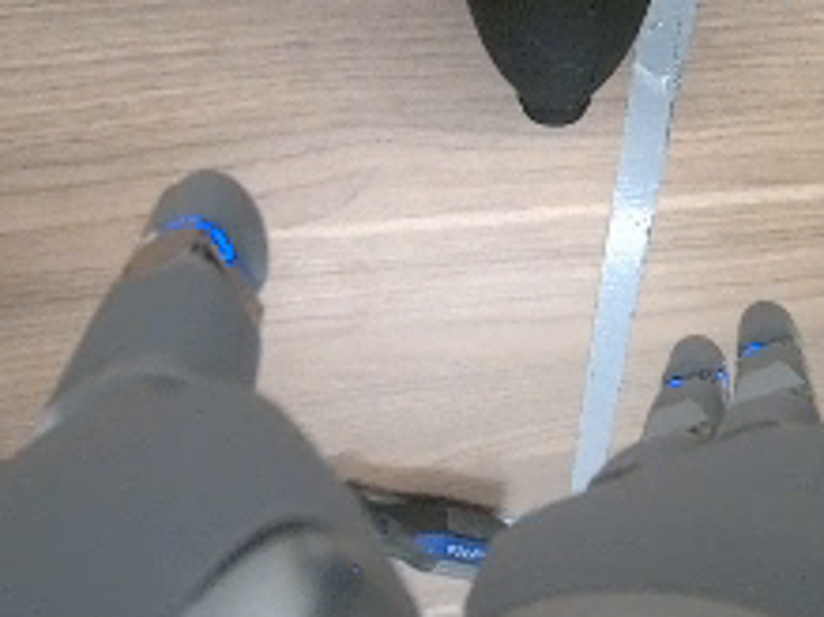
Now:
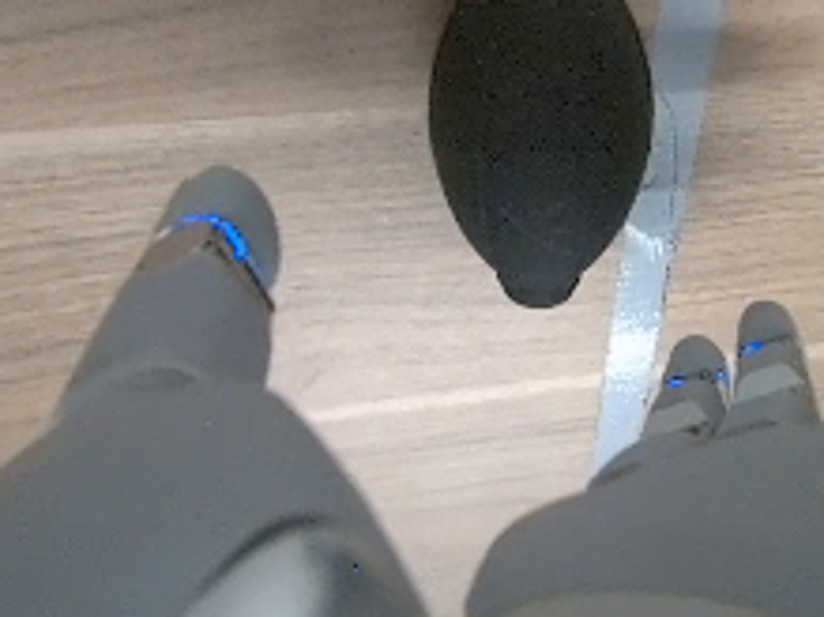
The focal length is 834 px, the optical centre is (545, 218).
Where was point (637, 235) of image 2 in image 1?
[645, 73]
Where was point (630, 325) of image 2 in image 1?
[635, 158]
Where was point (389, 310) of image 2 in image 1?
[421, 133]
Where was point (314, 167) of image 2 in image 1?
out of view
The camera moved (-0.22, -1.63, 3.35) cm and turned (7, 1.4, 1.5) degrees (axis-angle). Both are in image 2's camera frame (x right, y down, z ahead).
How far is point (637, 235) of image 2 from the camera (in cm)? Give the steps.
In image 1: (645, 73)
Lens distortion: small, but non-square pixels can throw off triangulation
Depth: about 26.2 cm
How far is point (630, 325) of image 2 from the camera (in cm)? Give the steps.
In image 1: (635, 158)
Lens distortion: small, but non-square pixels can throw off triangulation
Depth: about 28.5 cm
